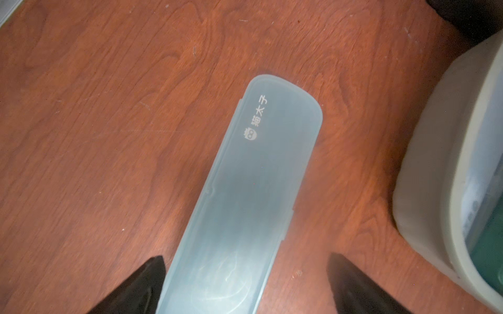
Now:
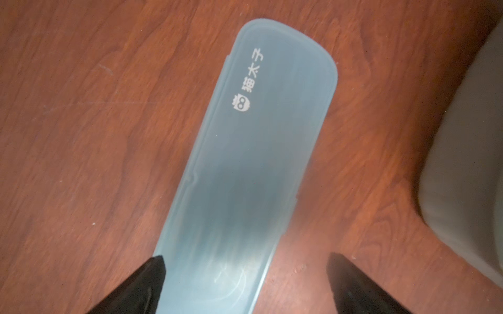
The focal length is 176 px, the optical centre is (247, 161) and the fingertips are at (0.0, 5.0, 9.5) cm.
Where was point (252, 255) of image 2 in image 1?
[256, 257]
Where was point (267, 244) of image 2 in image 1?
[269, 248]
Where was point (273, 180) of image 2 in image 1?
[274, 194]
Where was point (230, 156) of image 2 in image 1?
[240, 175]
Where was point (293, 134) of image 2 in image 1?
[290, 158]
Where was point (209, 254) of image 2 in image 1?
[220, 257]
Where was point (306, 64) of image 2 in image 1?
[299, 106]
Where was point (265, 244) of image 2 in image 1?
[267, 248]
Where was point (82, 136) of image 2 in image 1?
[121, 156]
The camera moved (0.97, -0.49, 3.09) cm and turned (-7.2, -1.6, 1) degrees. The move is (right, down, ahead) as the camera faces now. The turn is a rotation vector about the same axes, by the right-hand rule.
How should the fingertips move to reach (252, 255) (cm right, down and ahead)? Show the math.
In image 1: (256, 257)
Lens distortion: small
Without the rotation = (256, 257) rotated by (7.2, 1.6, -1) degrees = (262, 230)
Shift in y = 230 − 255 = -25 px
Pixels from centre = 230 − 161 = 69 px
Depth = (focal length × move down − pixels from centre × move ahead) / shift = (176 × (-0.49) − 69 × 3.09) / (-25) = (-86.24 − 213.21) / (-25) = -299.45 / (-25) = 12.0 cm
Right of the camera ≈ 0.3 cm
Down from the camera ≈ 6.0 cm
From the fingertips = (right, down, depth) − fingertips = (0.3, 6.0, 12.0) − (0.0, 5.0, 9.5) = (0.3, 1.0, 2.5) cm
Between the fingers? no
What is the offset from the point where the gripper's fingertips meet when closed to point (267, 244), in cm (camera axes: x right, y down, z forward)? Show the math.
In image 1: (269, 248)
Lens distortion: small
Without the rotation = (269, 248) rotated by (7.2, 1.6, -1) degrees = (274, 222)
Shift in y = 222 − 244 = -22 px
Pixels from centre = 222 − 161 = 61 px
Depth = (focal length × move down − pixels from centre × move ahead) / shift = (176 × (-0.49) − 61 × 3.09) / (-22) = (-86.24 − 188.49) / (-22) = -274.73 / (-22) = 12.5 cm
Right of the camera ≈ 1.4 cm
Down from the camera ≈ 5.5 cm
From the fingertips = (right, down, depth) − fingertips = (1.4, 5.5, 12.5) − (0.0, 5.0, 9.5) = (1.4, 0.5, 3.0) cm
Between the fingers? no
